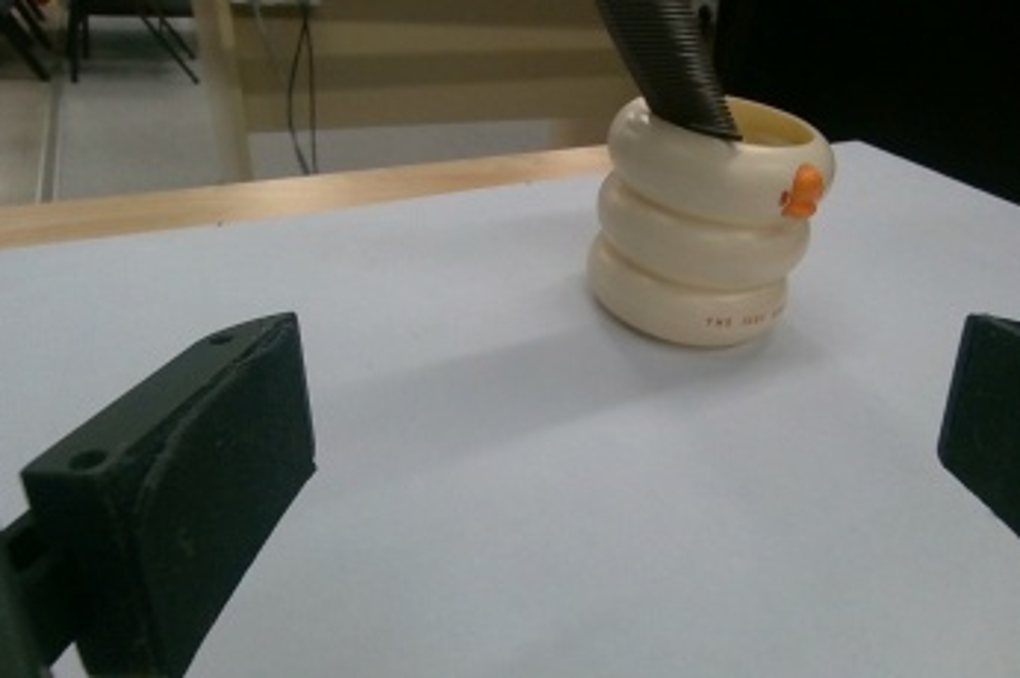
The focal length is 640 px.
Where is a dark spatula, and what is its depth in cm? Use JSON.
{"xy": [667, 51], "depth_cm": 24.5}
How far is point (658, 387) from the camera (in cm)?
28.2
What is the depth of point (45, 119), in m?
2.215
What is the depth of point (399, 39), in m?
1.465
